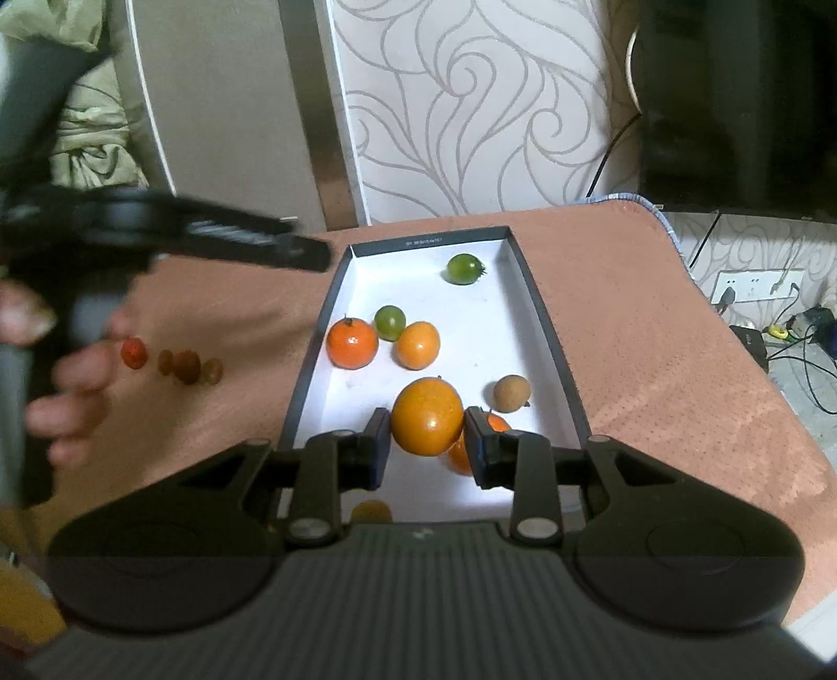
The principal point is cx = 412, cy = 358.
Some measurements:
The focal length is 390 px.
Determine the vector, in millimeters, from the camera's origin to the brown nut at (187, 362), with components along x forward, y right, z down.
310, -219, 37
If the camera's axes are x forward, y right, z down, what are the coordinates of the tangerine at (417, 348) relative to the camera, in millimeters?
281, -5, 18
